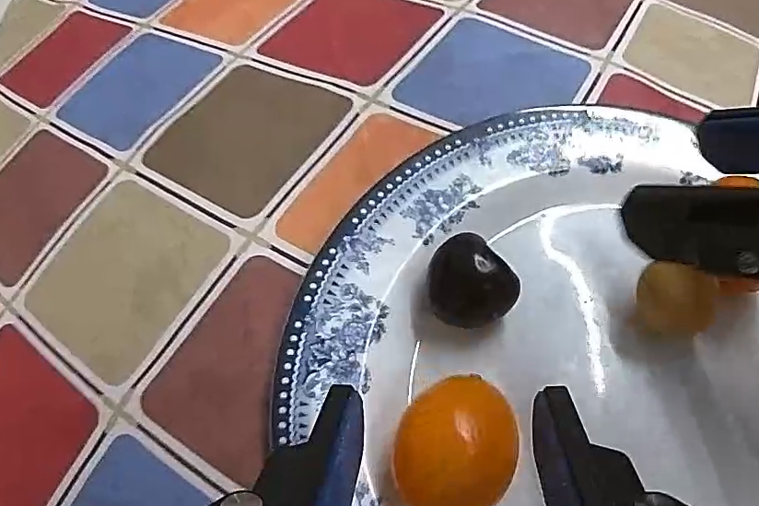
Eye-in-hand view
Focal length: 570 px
The dark plum is not as close as the yellow fruit at x=675, y=297 to which side edge of the photo, right or left?
1. left
2. right
=> 2
In standard pixel coordinates, does the yellow fruit at x=675, y=297 have a larger x-coordinate than the dark plum?
1. no
2. yes
=> 2
